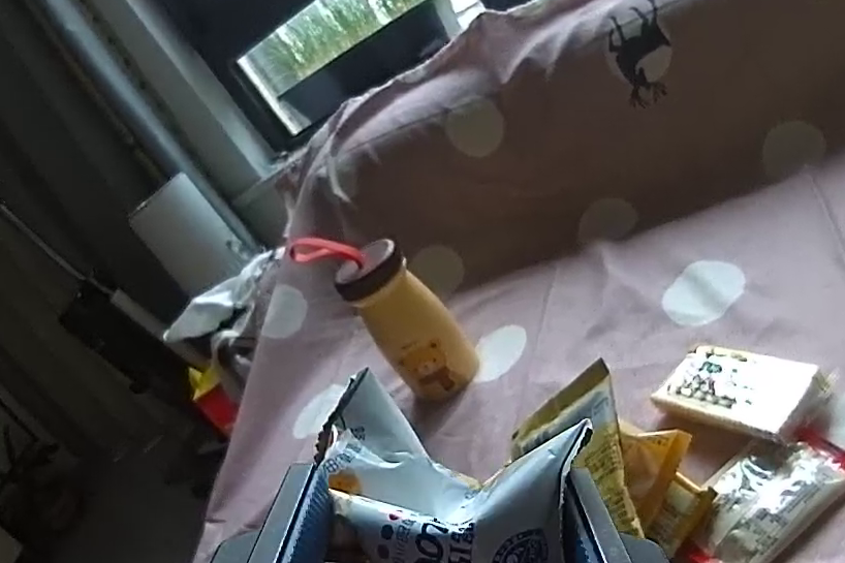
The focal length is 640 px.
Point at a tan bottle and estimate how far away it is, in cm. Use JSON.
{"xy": [412, 327], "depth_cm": 51.3}
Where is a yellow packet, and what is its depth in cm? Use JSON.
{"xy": [590, 398], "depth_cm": 34.2}
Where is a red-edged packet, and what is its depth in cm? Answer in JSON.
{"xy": [774, 491], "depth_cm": 27.8}
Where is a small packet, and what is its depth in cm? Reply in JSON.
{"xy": [464, 561], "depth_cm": 10.2}
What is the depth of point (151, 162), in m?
1.259
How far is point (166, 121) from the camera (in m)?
1.302
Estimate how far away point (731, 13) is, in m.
0.493
